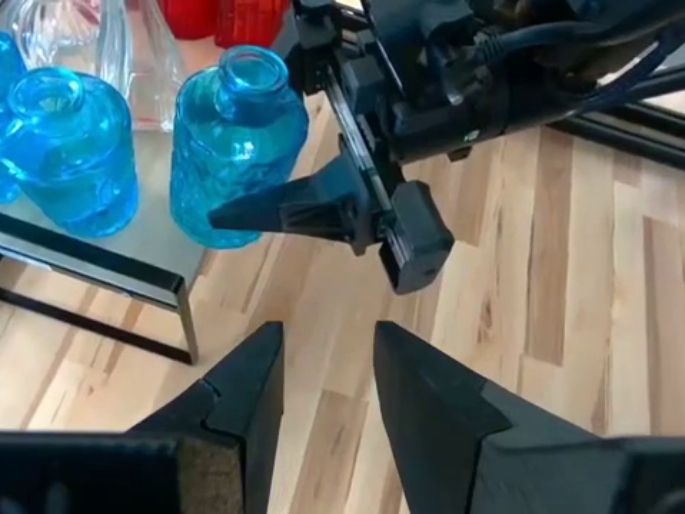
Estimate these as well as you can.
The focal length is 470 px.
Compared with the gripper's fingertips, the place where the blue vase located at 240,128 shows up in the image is higher.
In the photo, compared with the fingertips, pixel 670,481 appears lower.
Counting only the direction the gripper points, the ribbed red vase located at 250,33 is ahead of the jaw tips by 29.6 cm.
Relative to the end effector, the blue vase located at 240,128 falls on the left.
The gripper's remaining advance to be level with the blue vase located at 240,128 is 11.6 cm.
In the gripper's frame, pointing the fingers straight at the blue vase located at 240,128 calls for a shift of 3.4 cm to the left and 4.1 cm up.
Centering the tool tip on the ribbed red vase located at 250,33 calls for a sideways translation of 4.4 cm to the left.
